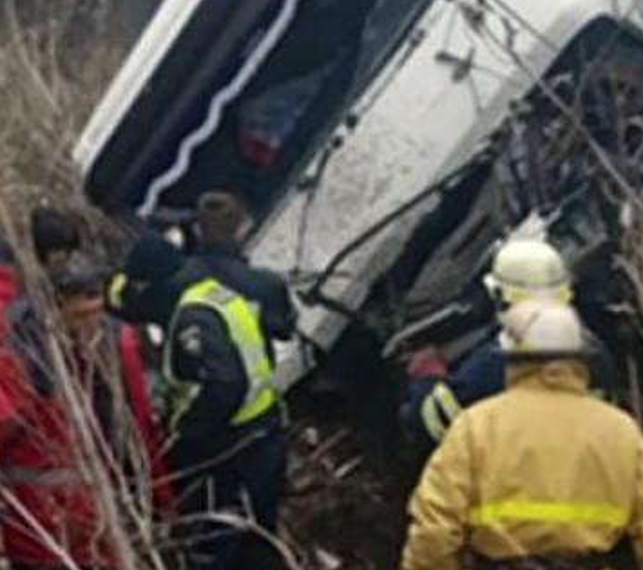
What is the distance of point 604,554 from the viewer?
4.75m

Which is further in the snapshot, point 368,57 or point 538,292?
point 368,57

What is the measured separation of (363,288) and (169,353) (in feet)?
4.41

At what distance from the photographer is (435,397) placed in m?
5.40

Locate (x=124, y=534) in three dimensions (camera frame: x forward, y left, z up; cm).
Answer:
(348, 28, -36)

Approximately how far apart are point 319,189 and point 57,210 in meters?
1.12

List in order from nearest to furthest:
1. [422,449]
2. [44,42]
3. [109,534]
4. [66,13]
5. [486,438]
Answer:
[109,534]
[486,438]
[422,449]
[44,42]
[66,13]

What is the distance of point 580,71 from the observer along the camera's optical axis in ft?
22.8

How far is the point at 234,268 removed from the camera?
20.4 ft

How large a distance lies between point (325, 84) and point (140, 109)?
1.93 feet

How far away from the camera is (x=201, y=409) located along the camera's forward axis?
6002 millimetres

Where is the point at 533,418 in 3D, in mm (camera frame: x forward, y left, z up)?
(4683, -410, -259)

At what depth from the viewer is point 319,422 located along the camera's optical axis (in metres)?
8.14

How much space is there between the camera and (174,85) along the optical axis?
7.62 meters

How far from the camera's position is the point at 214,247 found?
20.6ft

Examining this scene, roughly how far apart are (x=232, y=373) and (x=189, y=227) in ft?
4.75

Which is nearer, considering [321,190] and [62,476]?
[62,476]

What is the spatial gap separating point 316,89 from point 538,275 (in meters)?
2.50

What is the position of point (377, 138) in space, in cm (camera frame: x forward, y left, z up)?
(730, -17, 44)

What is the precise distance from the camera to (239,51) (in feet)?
24.8

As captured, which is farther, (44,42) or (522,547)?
(44,42)

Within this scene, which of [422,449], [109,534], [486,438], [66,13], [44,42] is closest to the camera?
[109,534]

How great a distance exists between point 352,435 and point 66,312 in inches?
115
